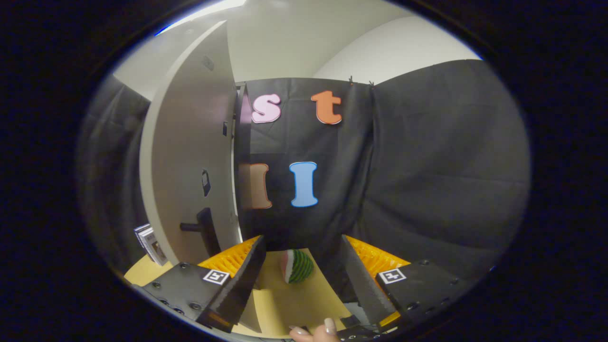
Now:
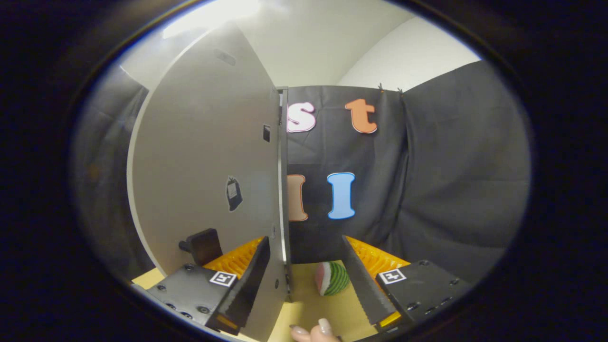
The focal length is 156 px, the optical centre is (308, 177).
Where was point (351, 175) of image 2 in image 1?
[313, 164]
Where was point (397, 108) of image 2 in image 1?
[365, 100]
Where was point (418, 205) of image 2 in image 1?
[381, 196]
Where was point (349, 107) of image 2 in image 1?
[315, 98]
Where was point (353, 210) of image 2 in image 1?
[315, 198]
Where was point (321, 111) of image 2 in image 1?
[287, 103]
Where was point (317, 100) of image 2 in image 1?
[284, 92]
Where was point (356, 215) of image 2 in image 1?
[318, 204]
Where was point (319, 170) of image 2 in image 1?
[282, 159]
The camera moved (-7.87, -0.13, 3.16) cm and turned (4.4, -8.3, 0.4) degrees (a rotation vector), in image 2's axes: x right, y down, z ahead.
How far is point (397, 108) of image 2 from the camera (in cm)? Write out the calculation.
Match in image 1: (365, 100)
Lens distortion: too large to triangulate
Depth by eye ≈ 72.3 cm
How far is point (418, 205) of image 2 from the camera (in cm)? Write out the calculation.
Match in image 1: (381, 196)
Lens distortion: too large to triangulate
Depth by eye ≈ 64.0 cm
